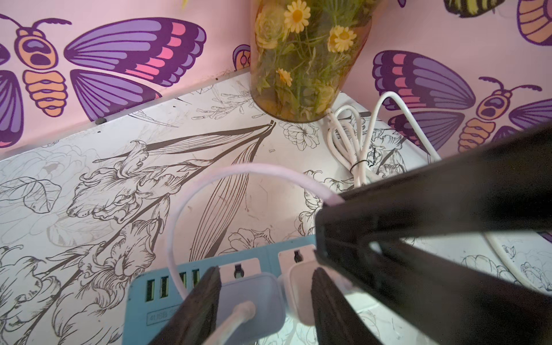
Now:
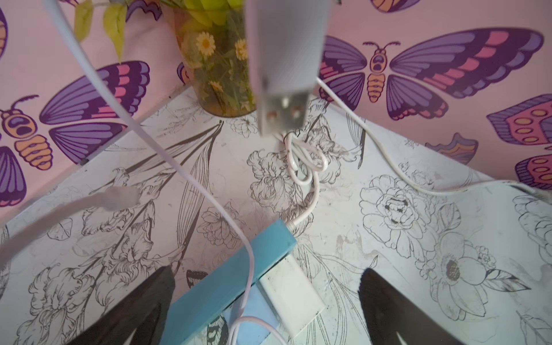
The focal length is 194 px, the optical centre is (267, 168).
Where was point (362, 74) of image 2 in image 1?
[461, 116]
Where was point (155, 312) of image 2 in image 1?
on the gripper
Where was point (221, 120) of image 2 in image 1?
[273, 120]
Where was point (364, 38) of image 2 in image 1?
[485, 72]
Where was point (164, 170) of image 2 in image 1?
[193, 160]
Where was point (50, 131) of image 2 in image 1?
[72, 72]
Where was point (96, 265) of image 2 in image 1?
[69, 265]
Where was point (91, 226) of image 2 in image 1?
[82, 205]
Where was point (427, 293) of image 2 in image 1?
out of view
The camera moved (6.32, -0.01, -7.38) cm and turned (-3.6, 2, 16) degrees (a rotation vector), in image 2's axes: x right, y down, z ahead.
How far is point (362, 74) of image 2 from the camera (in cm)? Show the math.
Match in image 1: (461, 116)
Lens distortion: small
Without the rotation = (461, 116) rotated by (3.6, -2, -16) degrees = (430, 54)
Disparity in x = 430 - 362 = 68 px
Pixels from centre = 430 - 267 = 163 px
Depth = (focal length * move right - pixels from centre * move ahead) / disparity = (194 * 6.32 - 163 * (-7.38)) / 68 = (1226.08 - (-1202.94)) / 68 = 2429.02 / 68 = 35.7 cm
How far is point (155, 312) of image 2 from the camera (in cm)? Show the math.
Match in image 1: it moves with the camera, so can't triangulate
Estimated depth: about 8.2 cm
